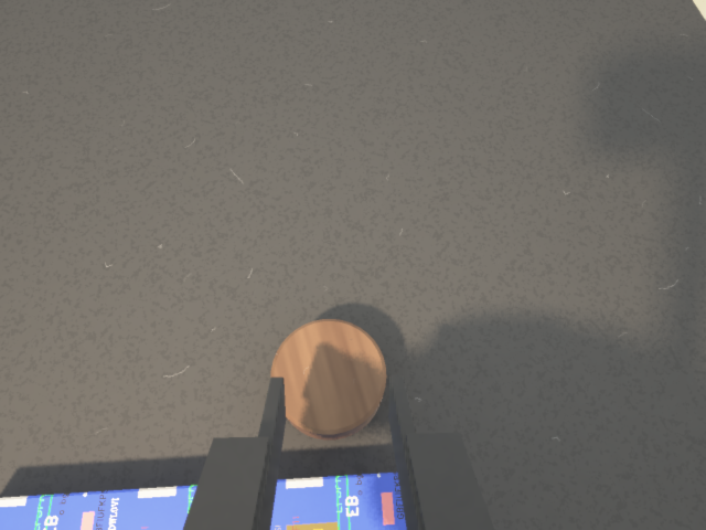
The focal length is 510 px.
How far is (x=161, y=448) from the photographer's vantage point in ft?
0.67

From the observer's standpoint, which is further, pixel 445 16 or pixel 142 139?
pixel 445 16

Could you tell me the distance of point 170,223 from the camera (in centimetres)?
24.6

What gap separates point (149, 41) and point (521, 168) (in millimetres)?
222

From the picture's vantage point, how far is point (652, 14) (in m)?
0.31

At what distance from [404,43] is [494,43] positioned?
0.174ft

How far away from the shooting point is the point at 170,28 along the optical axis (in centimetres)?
30.1

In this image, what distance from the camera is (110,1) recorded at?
310 mm

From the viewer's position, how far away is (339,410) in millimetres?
188

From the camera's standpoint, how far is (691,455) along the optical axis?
20.5cm

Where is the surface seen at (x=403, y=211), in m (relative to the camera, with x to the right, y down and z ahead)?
(0.025, -0.026, 0.250)

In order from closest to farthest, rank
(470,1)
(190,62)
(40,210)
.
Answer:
(40,210)
(190,62)
(470,1)

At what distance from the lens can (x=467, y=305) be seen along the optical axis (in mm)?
230

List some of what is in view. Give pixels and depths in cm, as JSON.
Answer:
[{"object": "cylinder", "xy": [330, 378], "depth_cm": 19.3}]

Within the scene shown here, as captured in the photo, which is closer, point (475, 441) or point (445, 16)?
point (475, 441)

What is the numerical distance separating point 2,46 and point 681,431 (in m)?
0.40

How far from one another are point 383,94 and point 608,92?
125mm

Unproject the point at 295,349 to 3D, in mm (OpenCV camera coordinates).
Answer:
(-22, 33, 198)
